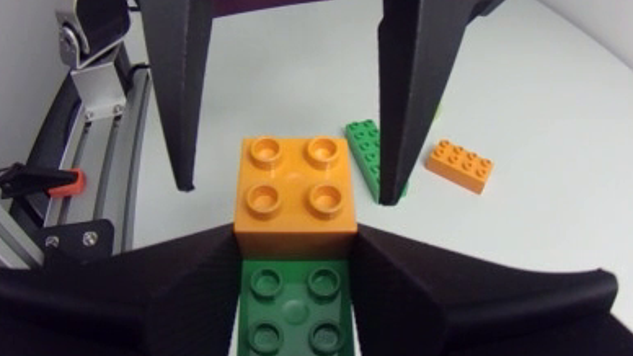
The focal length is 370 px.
<question>Determine whether the small orange brick at 462,164 is positioned at a distance of less than 200 millimetres from the camera. True or false?</question>
<answer>false</answer>
<question>What's the depth to the point at 349,116?</question>
<answer>430 millimetres</answer>
<question>Find out if the point at 292,75 is farther than 1100 millimetres from the camera
True or false?</question>
<answer>false</answer>
<question>Going by depth from the camera, is the dark green brick at 301,338 the nearer one relative to the point at 356,178? True or false?</question>
<answer>true</answer>
